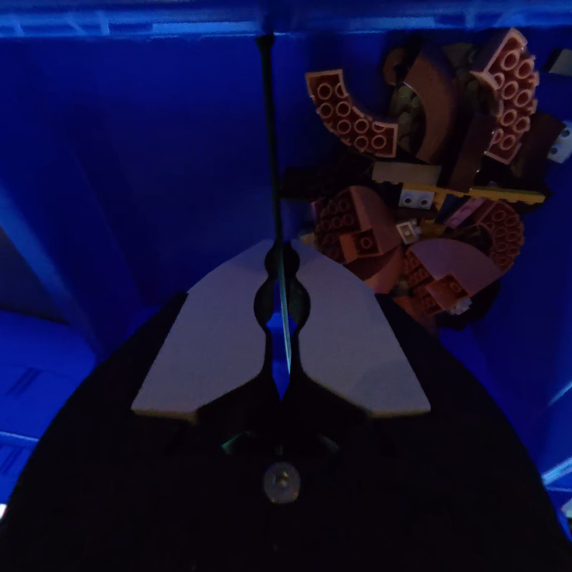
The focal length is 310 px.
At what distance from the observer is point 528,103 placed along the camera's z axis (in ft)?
0.428

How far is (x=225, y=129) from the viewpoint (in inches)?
6.38

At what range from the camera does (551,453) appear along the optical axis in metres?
0.171

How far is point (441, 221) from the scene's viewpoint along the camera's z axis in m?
0.183

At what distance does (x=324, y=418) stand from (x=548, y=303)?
16.5 centimetres

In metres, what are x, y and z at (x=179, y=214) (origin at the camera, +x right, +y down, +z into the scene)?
(-0.069, -0.047, 0.200)

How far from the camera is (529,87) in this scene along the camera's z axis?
12.5 cm

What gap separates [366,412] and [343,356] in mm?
15

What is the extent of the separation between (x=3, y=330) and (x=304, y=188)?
291 millimetres

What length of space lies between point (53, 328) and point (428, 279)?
31.7 centimetres

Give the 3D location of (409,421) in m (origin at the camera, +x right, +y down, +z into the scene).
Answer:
(0.025, 0.027, 0.064)

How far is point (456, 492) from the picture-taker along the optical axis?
0.051 m

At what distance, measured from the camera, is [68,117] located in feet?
0.531

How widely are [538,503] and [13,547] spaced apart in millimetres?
81

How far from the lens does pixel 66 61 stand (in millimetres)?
145

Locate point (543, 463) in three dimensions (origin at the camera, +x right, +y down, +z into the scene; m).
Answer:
(0.138, 0.094, 0.175)

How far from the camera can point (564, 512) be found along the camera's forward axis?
333 mm

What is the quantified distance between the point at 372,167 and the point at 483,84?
0.178 ft
